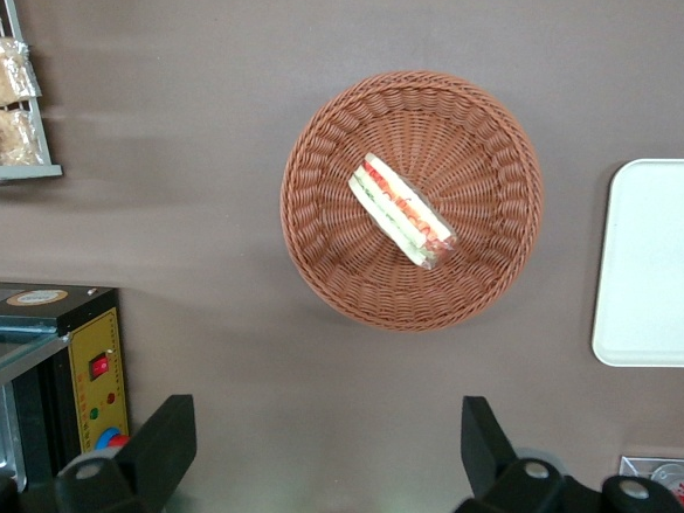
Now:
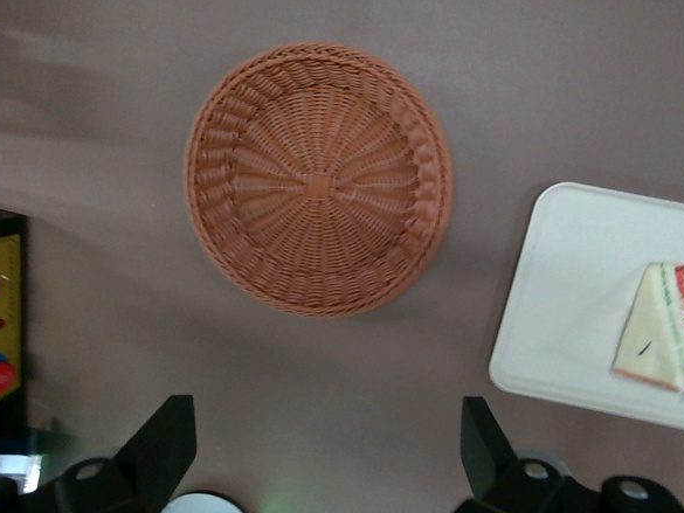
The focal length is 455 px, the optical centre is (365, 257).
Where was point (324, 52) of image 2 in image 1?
[403, 80]
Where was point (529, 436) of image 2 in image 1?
[640, 407]
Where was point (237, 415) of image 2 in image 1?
[352, 443]
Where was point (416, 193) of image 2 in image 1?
[500, 195]
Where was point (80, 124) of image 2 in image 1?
[161, 190]
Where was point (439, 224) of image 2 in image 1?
[534, 220]
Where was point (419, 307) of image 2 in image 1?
[515, 303]
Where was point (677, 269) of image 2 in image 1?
out of view
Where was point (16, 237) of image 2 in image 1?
[114, 310]
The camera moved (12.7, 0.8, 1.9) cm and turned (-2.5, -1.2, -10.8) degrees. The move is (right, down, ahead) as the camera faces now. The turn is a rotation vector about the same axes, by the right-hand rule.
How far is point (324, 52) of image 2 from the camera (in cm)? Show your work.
Same point in image 1: (403, 80)
Lens distortion: small
With the camera's turn undone = (403, 80) rotated by (2.5, 1.2, 10.8) degrees = (448, 68)
Shift in x = 448 − 324 = 124 px
Pixels from centre = 448 − 365 = 83 px
Depth = (focal length × move right − pixels from centre × move ahead) / shift = (455 × 12.7 − 83 × 1.9) / 124 = (5778.5 − 157.7) / 124 = 5620.8 / 124 = 45.3 cm
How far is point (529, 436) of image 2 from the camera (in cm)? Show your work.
Same point in image 1: (640, 407)
Lens distortion: small
With the camera's turn undone = (640, 407) rotated by (2.5, 1.2, 10.8) degrees = (617, 436)
Shift in x = 617 − 529 = 88 px
Pixels from centre = 617 − 365 = 252 px
Depth = (focal length × move right − pixels from centre × move ahead) / shift = (455 × 12.7 − 252 × 1.9) / 88 = (5778.5 − 478.8) / 88 = 5299.7 / 88 = 60.2 cm
